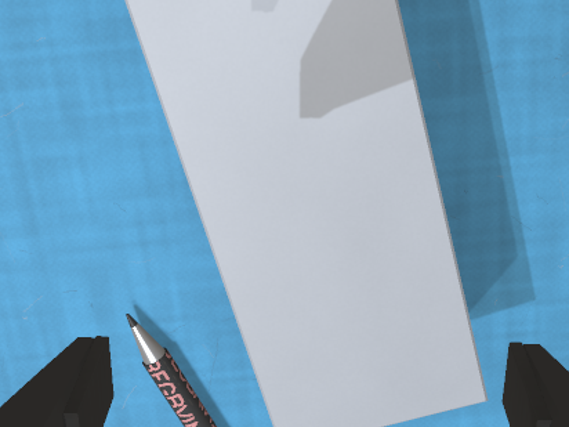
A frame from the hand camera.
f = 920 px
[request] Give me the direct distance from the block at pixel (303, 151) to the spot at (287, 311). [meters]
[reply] 0.043 m.
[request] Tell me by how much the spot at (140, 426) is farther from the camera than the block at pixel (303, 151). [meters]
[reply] 0.080 m.
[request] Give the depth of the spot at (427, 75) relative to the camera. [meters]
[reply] 0.251 m.
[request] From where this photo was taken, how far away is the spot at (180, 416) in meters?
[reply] 0.284 m.
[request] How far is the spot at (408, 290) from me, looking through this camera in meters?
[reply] 0.230 m.
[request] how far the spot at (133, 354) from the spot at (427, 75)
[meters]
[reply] 0.122 m.
